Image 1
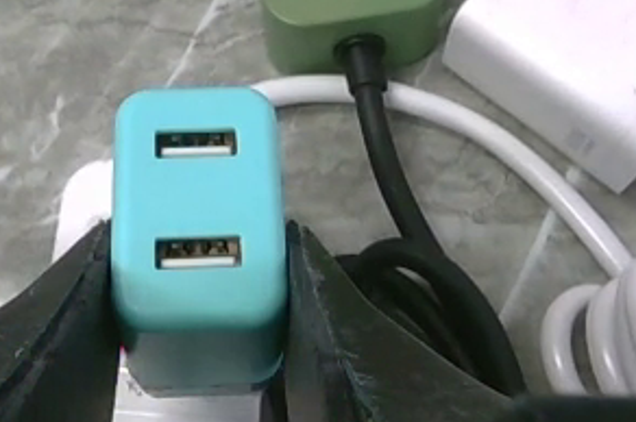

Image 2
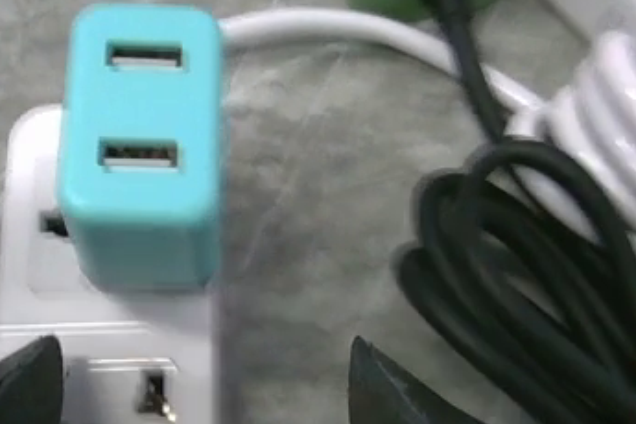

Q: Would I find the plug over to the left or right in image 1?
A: left
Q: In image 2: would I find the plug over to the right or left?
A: left
